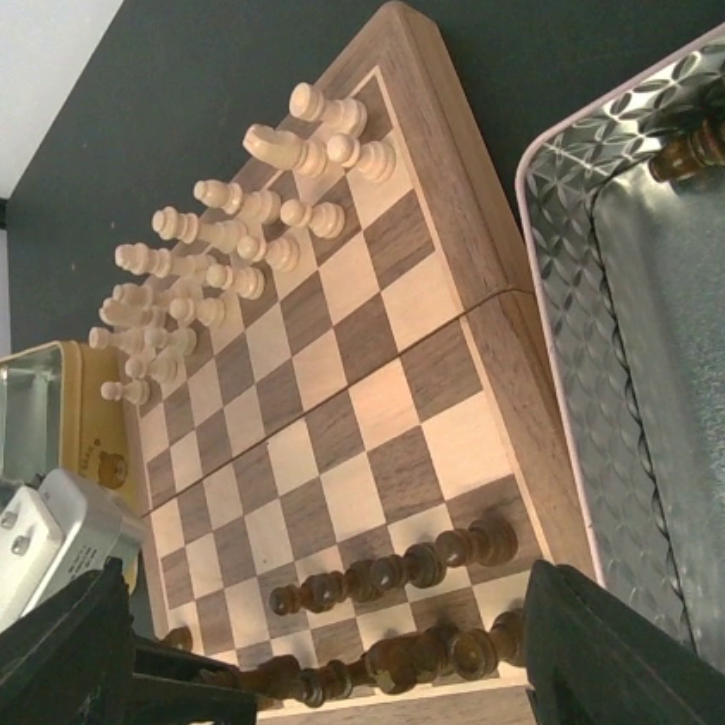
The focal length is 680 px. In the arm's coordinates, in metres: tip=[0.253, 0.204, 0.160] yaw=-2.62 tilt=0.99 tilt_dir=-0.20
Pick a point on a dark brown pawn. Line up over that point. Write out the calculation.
Dark brown pawn: pixel (489, 541)
Going straight down, the gripper lands at: (720, 530)
Gap right in the picture ≈ -0.057 m
Gap up in the picture ≈ -0.005 m
Picture right, in the arm's axes = (cos(yaw), sin(yaw)) = (cos(-2.62), sin(-2.62)) = (-0.867, -0.498)
Picture up, in the arm's axes = (-sin(yaw), cos(yaw)) = (0.498, -0.867)
Move = gap right × picture right + gap up × picture up = -0.057 × (-0.867, -0.498) + (-0.005) × (0.498, -0.867) = (0.047, 0.033) m
Goal = tip + move = (0.253, 0.204) + (0.047, 0.033) = (0.300, 0.237) m
Distance to move = √(0.047² + 0.033²) = 0.057 m
Already lined up (within 0.02 m)? 0.057 ≥ 0.02, so no
